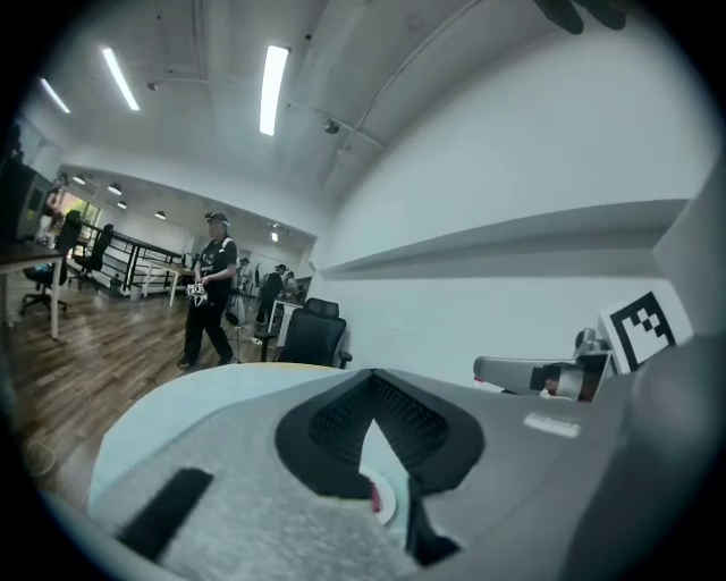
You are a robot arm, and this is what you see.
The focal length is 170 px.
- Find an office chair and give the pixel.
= (x=311, y=337)
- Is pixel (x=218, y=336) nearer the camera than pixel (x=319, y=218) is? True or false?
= True
